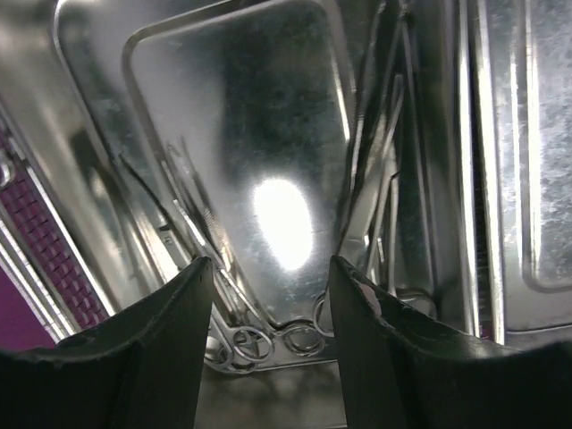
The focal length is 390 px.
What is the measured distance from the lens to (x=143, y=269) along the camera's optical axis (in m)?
0.209

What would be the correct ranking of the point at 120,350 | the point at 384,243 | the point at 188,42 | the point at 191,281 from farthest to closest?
1. the point at 384,243
2. the point at 188,42
3. the point at 191,281
4. the point at 120,350

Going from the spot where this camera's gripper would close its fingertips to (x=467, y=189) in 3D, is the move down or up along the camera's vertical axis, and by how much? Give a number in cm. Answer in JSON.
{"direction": "up", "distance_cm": 2.8}

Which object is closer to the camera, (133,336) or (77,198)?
(133,336)

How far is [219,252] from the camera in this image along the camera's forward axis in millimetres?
208

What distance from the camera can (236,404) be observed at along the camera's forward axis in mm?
229

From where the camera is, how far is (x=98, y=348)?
0.215 feet

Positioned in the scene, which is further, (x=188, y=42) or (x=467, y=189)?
(x=188, y=42)

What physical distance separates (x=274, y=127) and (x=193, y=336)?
0.342ft

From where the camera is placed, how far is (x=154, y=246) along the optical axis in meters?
0.205

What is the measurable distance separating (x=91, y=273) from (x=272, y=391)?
0.134 m

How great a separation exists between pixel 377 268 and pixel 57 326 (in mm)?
151

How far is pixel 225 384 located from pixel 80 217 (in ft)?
0.454

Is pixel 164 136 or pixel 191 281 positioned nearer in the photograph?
pixel 191 281

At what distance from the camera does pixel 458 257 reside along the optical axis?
6.03 inches

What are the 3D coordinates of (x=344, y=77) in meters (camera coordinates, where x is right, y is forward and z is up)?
(0.025, 0.166, 0.059)

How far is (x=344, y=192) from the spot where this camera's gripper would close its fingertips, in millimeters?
61

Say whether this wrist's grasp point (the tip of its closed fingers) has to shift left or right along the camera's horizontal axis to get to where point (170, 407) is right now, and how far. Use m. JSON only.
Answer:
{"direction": "left", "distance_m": 0.019}

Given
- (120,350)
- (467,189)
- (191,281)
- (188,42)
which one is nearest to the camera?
(120,350)

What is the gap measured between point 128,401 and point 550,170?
193 mm

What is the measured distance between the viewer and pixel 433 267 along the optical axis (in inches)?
7.96

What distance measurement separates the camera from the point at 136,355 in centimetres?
6.5

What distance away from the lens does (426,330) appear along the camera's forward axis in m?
0.079

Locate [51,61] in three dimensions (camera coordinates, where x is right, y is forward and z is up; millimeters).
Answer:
(-100, 160, 65)

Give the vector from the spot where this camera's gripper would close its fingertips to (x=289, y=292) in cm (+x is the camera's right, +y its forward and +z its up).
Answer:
(0.8, 6.9, -2.5)

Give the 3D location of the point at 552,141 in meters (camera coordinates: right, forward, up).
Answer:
(0.117, 0.171, 0.032)

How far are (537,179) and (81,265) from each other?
0.207 metres
